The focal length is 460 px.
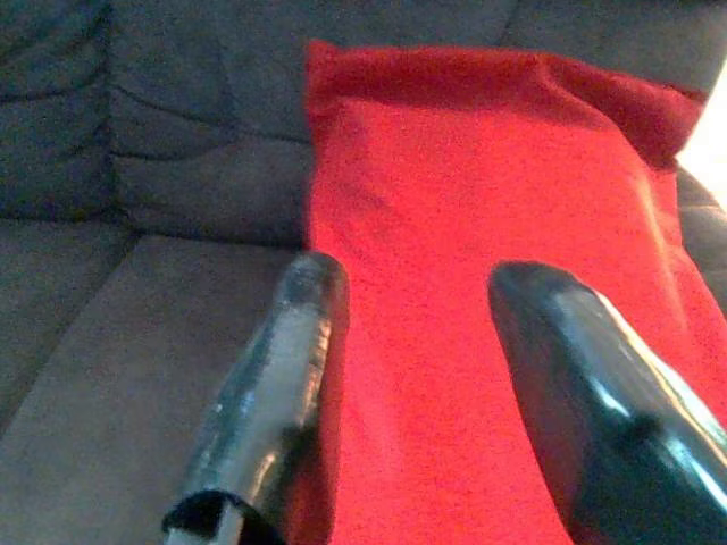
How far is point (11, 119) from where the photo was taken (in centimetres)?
45.3

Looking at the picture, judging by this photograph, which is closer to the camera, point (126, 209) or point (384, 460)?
point (384, 460)

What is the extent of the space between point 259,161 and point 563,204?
0.983ft

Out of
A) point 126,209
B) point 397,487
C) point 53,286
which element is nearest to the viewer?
point 397,487

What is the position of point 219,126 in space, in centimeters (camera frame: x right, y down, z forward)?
(-14.8, -14.7, 46.8)

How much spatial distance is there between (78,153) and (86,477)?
0.337 m

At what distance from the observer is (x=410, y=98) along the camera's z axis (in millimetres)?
410

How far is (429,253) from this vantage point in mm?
322

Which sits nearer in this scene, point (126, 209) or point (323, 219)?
point (323, 219)

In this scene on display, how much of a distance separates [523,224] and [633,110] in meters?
0.181

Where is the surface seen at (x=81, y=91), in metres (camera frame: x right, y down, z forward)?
(-0.284, -0.179, 0.456)

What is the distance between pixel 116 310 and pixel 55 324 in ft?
0.158

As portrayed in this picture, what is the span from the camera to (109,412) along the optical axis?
1.095ft

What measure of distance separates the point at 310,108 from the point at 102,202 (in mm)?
264

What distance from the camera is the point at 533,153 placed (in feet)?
1.238

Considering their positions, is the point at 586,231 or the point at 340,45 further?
the point at 340,45

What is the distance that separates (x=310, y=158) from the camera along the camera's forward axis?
18.75 inches

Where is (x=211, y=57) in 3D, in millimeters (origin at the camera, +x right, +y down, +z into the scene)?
(-148, -207, 444)

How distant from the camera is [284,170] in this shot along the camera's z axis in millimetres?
480

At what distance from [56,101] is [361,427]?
1.467ft

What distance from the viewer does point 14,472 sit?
0.293m

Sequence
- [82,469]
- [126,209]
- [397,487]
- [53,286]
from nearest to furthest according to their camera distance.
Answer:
[397,487], [82,469], [53,286], [126,209]

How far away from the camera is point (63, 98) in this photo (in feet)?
1.491
